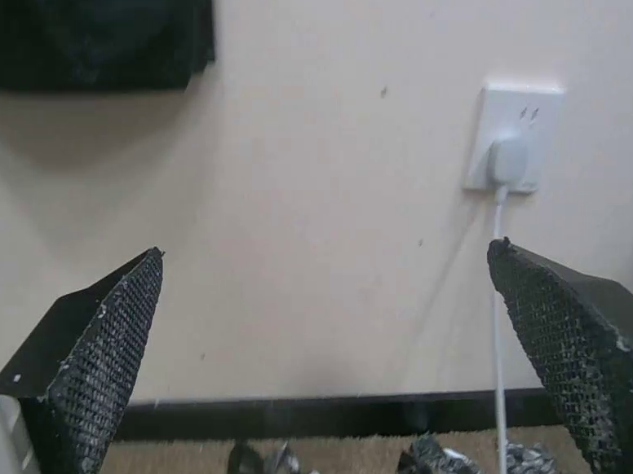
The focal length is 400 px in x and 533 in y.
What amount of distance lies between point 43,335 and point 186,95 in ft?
1.111

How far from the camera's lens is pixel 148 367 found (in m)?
0.511

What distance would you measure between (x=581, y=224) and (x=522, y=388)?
8.05 inches

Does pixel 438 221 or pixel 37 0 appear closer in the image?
pixel 37 0

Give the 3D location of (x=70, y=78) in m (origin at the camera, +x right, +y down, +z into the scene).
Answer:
(-0.194, -0.094, 0.299)

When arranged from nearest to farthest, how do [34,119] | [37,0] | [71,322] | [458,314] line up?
[71,322], [37,0], [34,119], [458,314]

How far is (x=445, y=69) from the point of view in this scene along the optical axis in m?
0.412

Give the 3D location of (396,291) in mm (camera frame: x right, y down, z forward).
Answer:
(101, 52, 507)

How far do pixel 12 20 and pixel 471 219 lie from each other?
1.526ft

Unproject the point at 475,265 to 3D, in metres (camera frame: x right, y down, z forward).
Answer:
(0.198, 0.026, 0.504)

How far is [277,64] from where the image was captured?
39.0 centimetres

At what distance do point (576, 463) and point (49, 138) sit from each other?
0.745m

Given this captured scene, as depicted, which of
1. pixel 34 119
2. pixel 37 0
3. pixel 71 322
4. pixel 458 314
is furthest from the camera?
pixel 458 314

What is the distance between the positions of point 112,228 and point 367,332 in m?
0.329

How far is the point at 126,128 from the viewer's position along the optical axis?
39.5 cm

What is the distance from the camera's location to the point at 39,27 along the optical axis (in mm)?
280

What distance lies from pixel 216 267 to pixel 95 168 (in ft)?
0.507

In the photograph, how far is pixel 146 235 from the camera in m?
0.442

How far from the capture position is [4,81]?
0.293 metres

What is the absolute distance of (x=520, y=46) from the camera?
41.1cm

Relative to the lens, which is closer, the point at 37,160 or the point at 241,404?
the point at 37,160

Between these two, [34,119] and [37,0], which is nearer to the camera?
[37,0]

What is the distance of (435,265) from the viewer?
498mm
